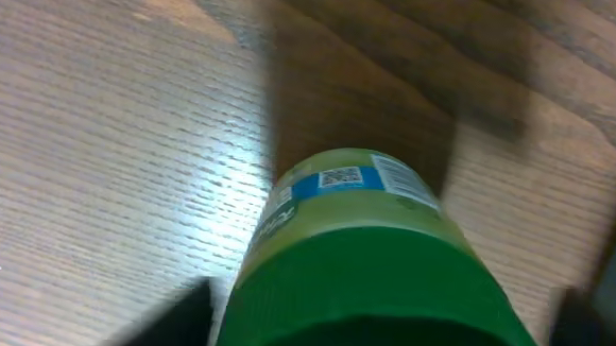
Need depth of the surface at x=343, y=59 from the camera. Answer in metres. 0.118 metres.
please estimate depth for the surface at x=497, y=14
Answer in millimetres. 112 millimetres.
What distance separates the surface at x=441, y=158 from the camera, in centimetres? 13.0 centimetres.
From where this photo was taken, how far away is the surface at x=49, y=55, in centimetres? 12.1 centimetres.
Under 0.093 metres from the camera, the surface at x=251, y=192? No.
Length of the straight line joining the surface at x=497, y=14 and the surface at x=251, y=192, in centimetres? 10.7 centimetres.
